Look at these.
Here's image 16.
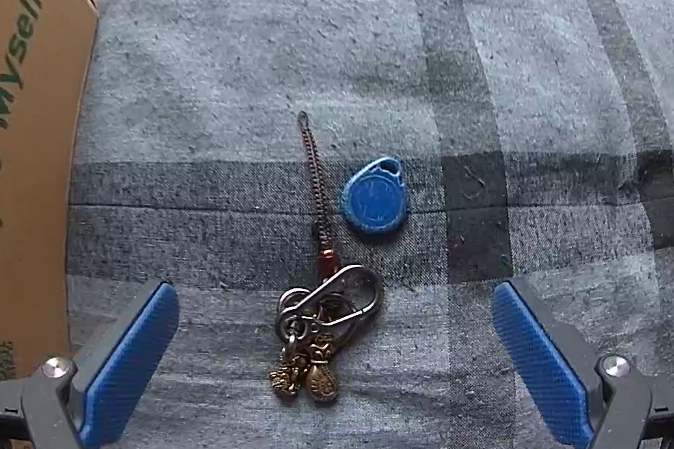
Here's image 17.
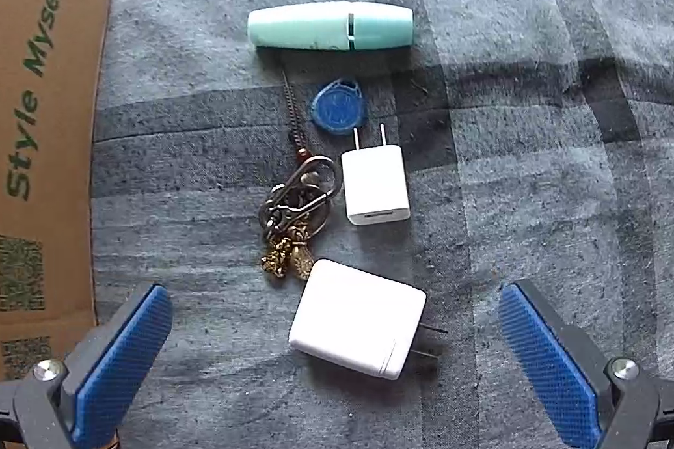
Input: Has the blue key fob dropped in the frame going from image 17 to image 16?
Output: yes
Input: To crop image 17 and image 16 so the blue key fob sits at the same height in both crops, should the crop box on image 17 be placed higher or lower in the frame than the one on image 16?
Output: higher
